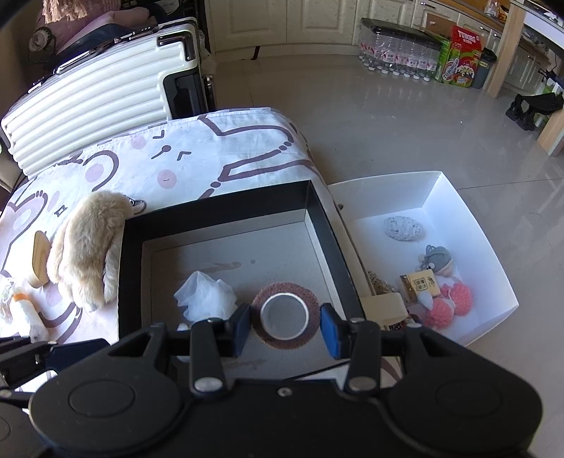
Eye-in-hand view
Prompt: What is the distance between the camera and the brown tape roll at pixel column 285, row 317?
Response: 141mm

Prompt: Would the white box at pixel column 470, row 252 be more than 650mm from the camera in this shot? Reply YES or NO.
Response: NO

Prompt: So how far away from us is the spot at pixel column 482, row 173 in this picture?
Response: 666mm

